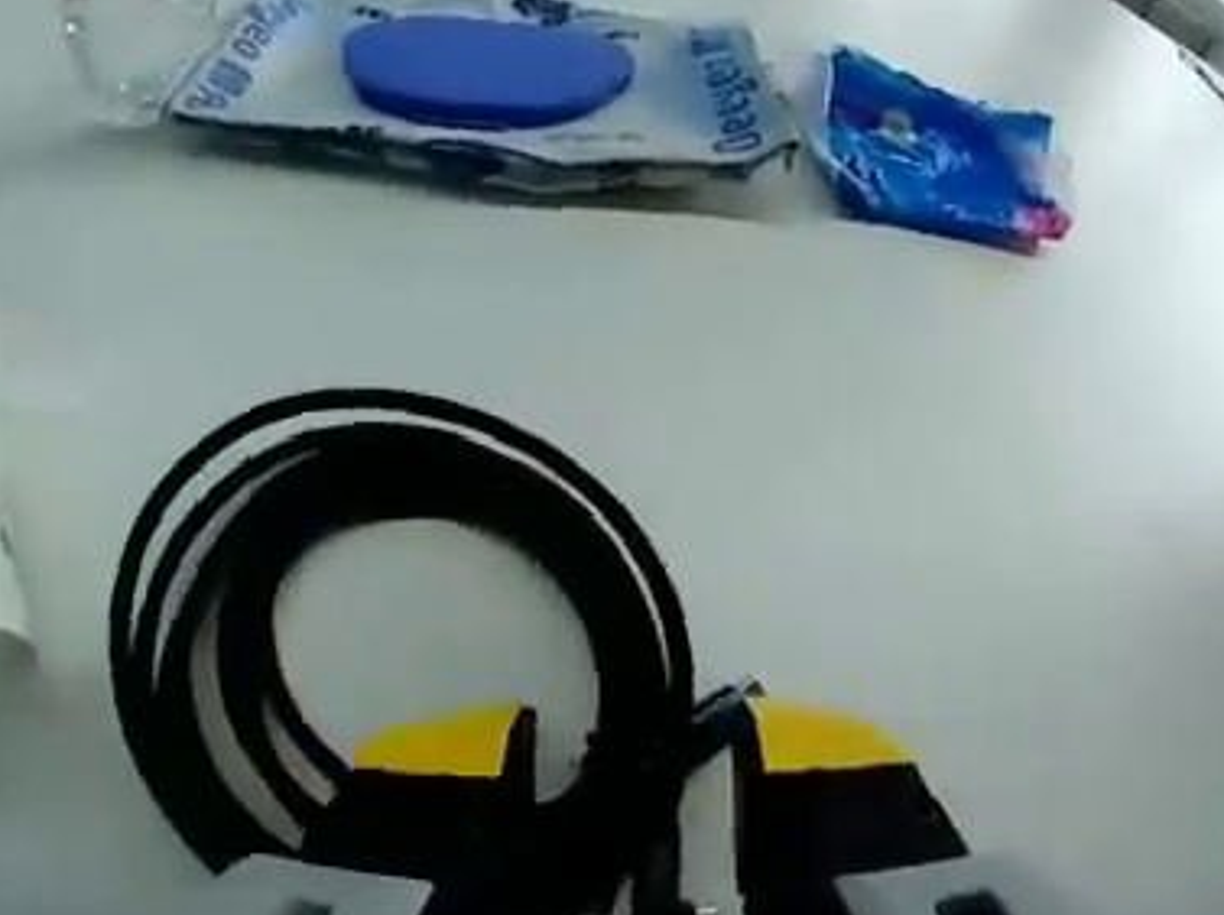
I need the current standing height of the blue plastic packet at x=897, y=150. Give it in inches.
1
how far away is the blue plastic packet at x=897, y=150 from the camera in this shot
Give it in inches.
10
